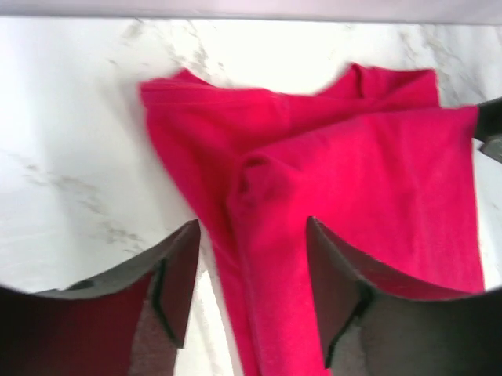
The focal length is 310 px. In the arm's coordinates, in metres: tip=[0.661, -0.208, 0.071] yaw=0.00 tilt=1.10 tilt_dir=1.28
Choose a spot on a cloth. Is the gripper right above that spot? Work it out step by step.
Cloth: at (365, 156)
Where the gripper would land: (243, 227)
Offset right in the picture ≈ 0.094 m
Offset up in the picture ≈ 0.049 m
Picture right, in the arm's axes = (cos(yaw), sin(yaw)) = (cos(0.00), sin(0.00)) = (1.000, 0.000)
Picture up, in the arm's axes = (-sin(yaw), cos(yaw)) = (0.000, 1.000)
Move = offset right · picture right + offset up · picture up = 0.094 · (1.000, 0.000) + 0.049 · (0.000, 1.000) = (0.094, 0.049) m
Goal = tip + move = (0.661, -0.208) + (0.094, 0.049) = (0.755, -0.159) m
Distance to move = √(0.094² + 0.049²) = 0.106 m
Lined up (within 0.02 m)? 0.106 ≥ 0.02, so no
